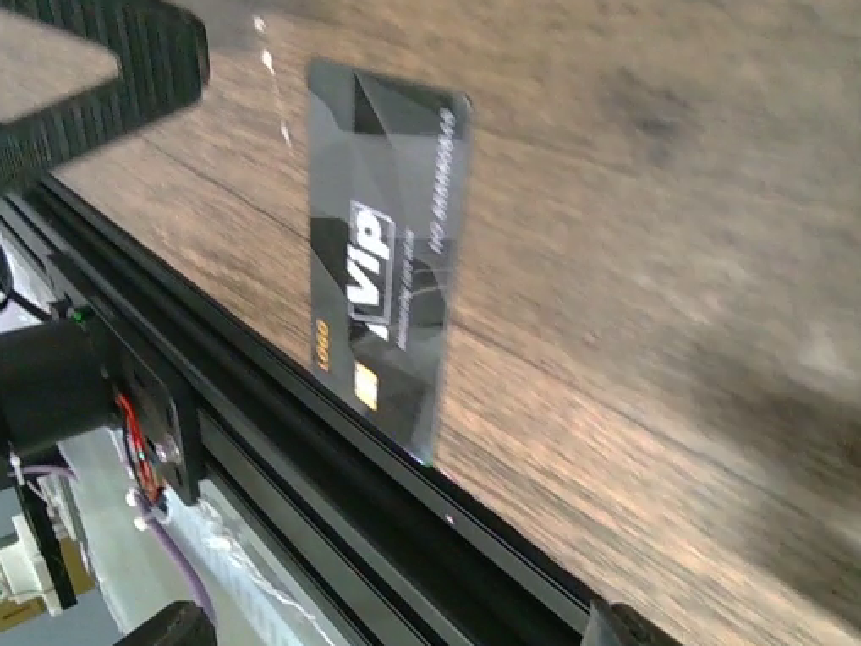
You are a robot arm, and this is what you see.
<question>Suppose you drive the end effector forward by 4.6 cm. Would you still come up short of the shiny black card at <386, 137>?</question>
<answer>Yes.</answer>
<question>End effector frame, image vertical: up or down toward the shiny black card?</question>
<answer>Up.</answer>
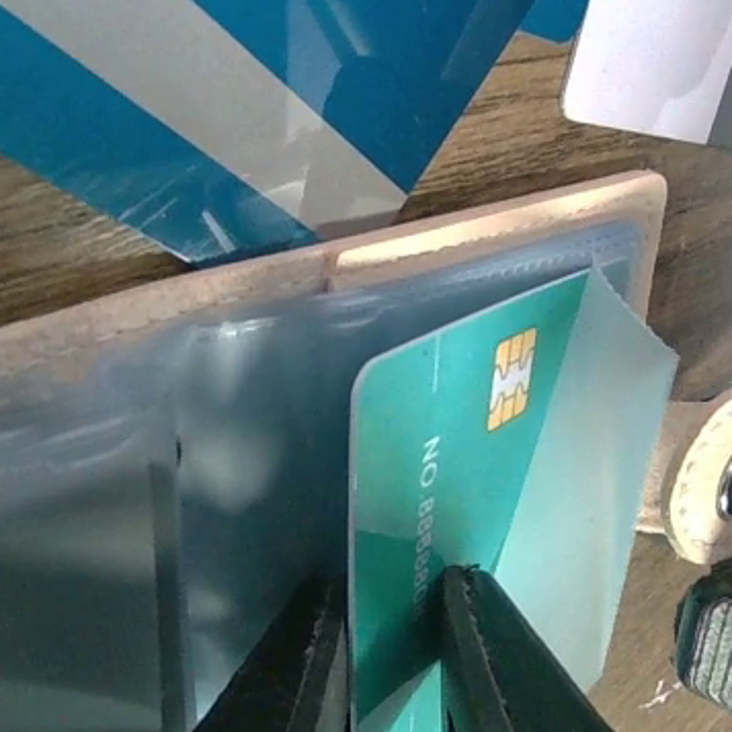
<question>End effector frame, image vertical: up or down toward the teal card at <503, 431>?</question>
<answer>Up.</answer>
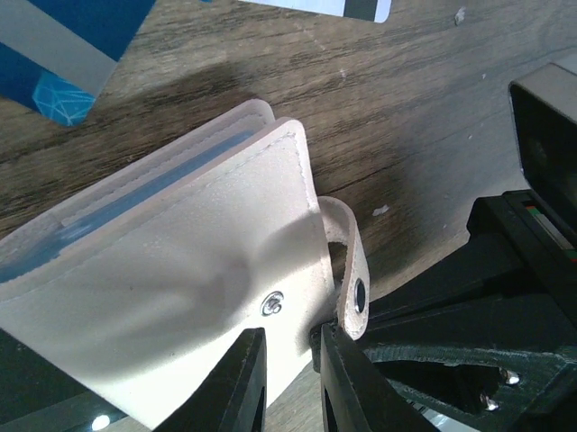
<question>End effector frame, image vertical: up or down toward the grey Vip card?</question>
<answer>Up.</answer>
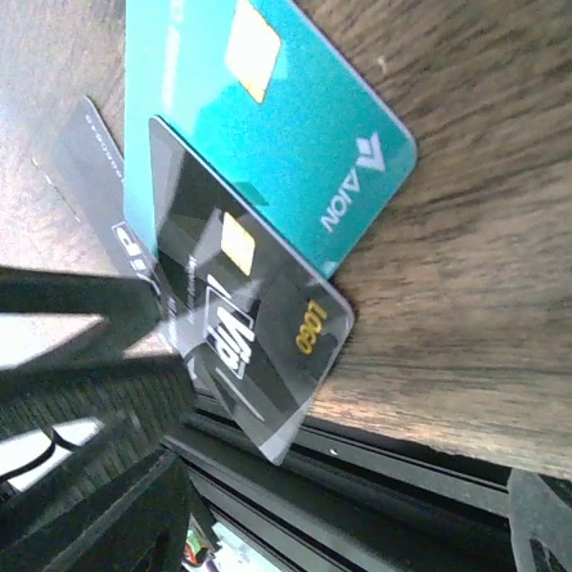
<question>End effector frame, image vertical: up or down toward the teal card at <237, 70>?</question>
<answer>Up.</answer>
